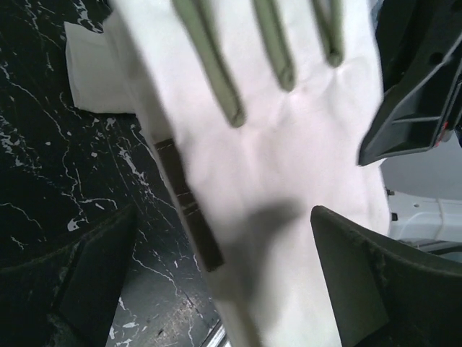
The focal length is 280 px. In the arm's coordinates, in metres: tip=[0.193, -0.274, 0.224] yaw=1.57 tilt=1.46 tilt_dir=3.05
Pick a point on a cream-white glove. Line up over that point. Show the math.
Cream-white glove: at (268, 118)
Going straight down, the gripper lands at: (224, 211)
Gap right in the image ≈ -0.003 m
Gap up in the image ≈ 0.035 m
Image right, in the arm's axes = (cos(yaw), sin(yaw)) = (cos(1.57), sin(1.57)) = (0.001, 1.000)
Image up, in the arm's axes = (-sin(yaw), cos(yaw)) = (-1.000, 0.001)
Move = gap right × image right + gap up × image up = -0.003 × (0.001, 1.000) + 0.035 × (-1.000, 0.001) = (-0.035, -0.003) m
New position = tip + move = (0.193, -0.274) + (-0.035, -0.003) = (0.158, -0.277) m
Length of the move = √((-0.035)² + (-0.003)²) = 0.035 m
Already lined up (within 0.02 m)? 0.035 ≥ 0.02, so no
